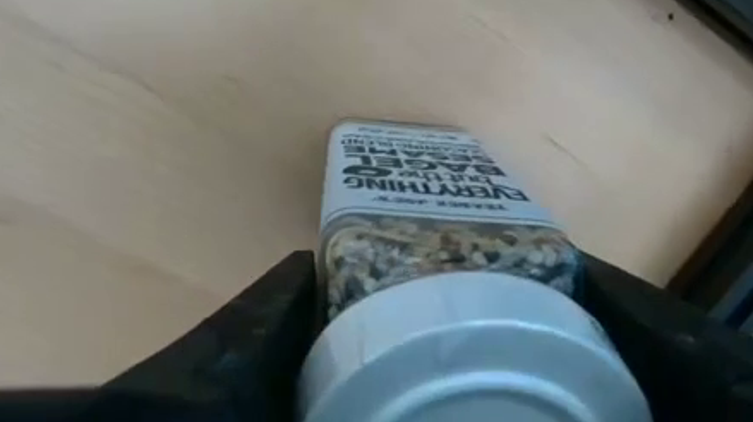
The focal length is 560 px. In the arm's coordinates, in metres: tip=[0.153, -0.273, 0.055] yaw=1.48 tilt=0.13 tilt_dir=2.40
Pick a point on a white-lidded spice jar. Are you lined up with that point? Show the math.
White-lidded spice jar: at (472, 395)
Where the gripper would land: (429, 285)
Offset right in the picture ~ -0.004 m
Offset up in the picture ~ 0.008 m, ignoring height (the point only appears below the landing spot because of the viewpoint)
Picture right, in the arm's axes = (cos(yaw), sin(yaw)) = (cos(1.48), sin(1.48)) = (0.091, 0.996)
Picture up, in the arm's axes = (-sin(yaw), cos(yaw)) = (-0.996, 0.091)
Move = offset right * picture right + offset up * picture up = -0.004 * (0.091, 0.996) + 0.008 * (-0.996, 0.091) = (-0.008, -0.003) m
Target = tip + move = (0.153, -0.273) + (-0.008, -0.003) = (0.145, -0.276) m
Distance to move = sqrt((-0.008)**2 + (-0.003)**2) = 0.009 m
Lined up (within 0.02 m)? 0.009 < 0.02, so yes
